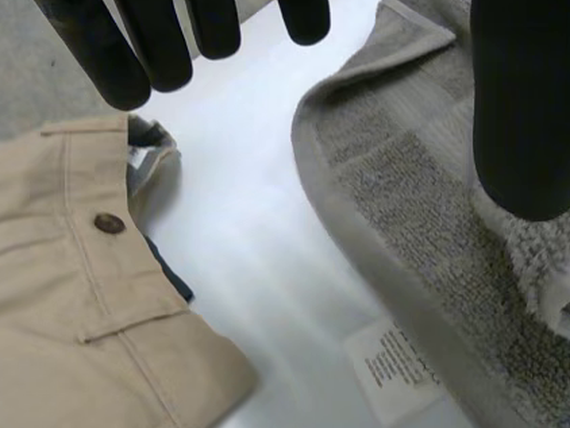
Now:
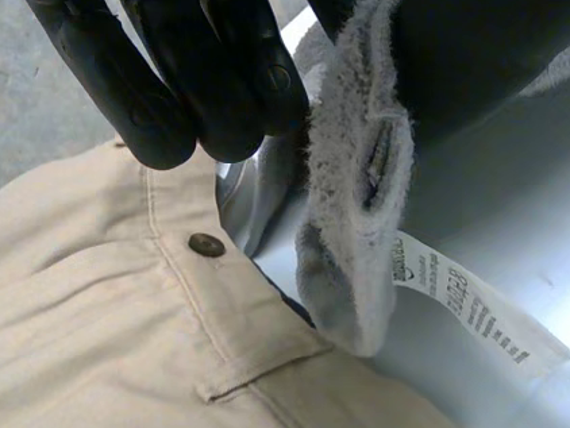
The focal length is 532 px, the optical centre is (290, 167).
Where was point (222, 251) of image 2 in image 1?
[121, 229]
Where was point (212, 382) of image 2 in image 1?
[89, 329]
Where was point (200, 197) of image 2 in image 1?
[111, 181]
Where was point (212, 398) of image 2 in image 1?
[87, 341]
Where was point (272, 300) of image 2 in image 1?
[152, 271]
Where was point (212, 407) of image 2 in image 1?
[86, 347]
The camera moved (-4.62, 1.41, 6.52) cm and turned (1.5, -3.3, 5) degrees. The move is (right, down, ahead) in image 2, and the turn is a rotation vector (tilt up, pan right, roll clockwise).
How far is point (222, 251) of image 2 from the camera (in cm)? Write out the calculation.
Same point in image 1: (121, 229)
Lens distortion: small
With the camera's turn undone = (121, 229) rotated by (-1.5, 3.3, -5) degrees = (160, 255)
Parallax in x = 160 − 222 = -62 px
Pixels from centre = 160 − 290 = -130 px
Depth = (focal length × move right − pixels from centre × move ahead) / parallax = (532 × (-4.62) − (-130) × 6.52) / (-62) = (-2457.84 − (-847.6)) / (-62) = -1610.24 / (-62) = 26.0 cm
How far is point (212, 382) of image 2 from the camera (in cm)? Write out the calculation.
Same point in image 1: (89, 329)
Lens distortion: small
With the camera's turn undone = (89, 329) rotated by (-1.5, 3.3, -5) degrees = (137, 357)
Parallax in x = 137 − 212 = -75 px
Pixels from centre = 137 − 290 = -153 px
Depth = (focal length × move right − pixels from centre × move ahead) / parallax = (532 × (-4.62) − (-153) × 6.52) / (-75) = (-2457.84 − (-997.56)) / (-75) = -1460.28 / (-75) = 19.5 cm
